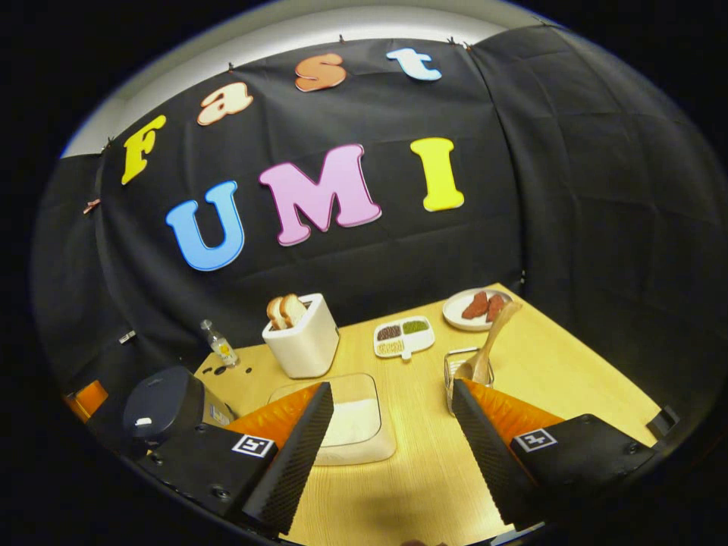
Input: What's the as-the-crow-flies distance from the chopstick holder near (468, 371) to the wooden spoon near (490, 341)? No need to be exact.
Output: 70mm
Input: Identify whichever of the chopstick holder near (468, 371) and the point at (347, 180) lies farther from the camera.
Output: the point at (347, 180)
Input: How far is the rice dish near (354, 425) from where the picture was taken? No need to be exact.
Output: 369mm
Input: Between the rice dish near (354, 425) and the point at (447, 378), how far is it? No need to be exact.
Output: 201mm
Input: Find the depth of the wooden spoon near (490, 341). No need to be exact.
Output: 337mm
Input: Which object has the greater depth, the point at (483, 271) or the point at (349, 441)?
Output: the point at (483, 271)
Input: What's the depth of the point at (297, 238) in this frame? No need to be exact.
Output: 771mm
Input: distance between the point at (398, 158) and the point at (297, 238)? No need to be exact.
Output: 460mm
